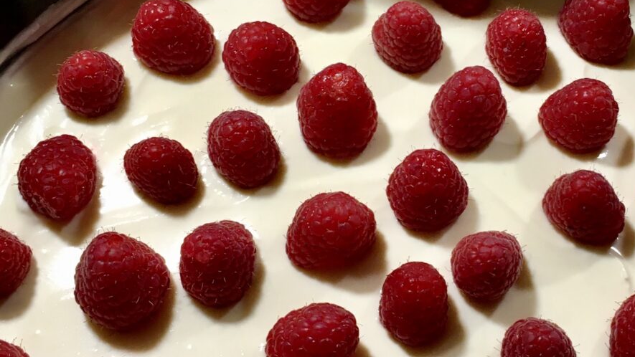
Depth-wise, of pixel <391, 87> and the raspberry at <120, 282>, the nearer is the raspberry at <120, 282>.
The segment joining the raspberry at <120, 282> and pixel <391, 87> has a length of 0.082 m.
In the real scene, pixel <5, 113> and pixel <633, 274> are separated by 0.150 m, point to point.
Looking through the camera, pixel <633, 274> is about 0.280 m away.
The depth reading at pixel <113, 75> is 0.295 m.
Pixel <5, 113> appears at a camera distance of 0.295 m.
